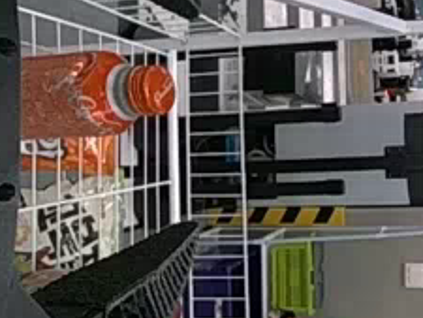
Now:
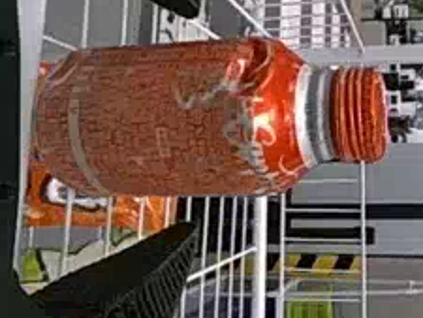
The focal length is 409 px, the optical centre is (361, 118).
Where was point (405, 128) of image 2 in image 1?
[404, 88]
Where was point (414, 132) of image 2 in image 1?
[413, 91]
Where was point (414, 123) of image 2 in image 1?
[413, 82]
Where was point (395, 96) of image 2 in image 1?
[392, 56]
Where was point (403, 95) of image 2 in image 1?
[401, 54]
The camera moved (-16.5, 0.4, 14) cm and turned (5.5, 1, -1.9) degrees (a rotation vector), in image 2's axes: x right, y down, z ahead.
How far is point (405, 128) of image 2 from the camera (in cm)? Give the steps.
In image 1: (404, 88)
Lens distortion: small
Without the rotation = (404, 88) rotated by (-5.5, -1, 1.9) degrees = (397, 129)
Parallax in x = 397 − 405 = -8 px, too small to triangulate
Depth ≈ 790.5 cm
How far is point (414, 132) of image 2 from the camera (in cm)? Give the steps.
In image 1: (413, 91)
Lens distortion: small
Without the rotation = (413, 91) rotated by (-5.5, -1, 1.9) degrees = (406, 132)
Parallax in x = 406 − 414 = -8 px, too small to triangulate
Depth ≈ 791.7 cm
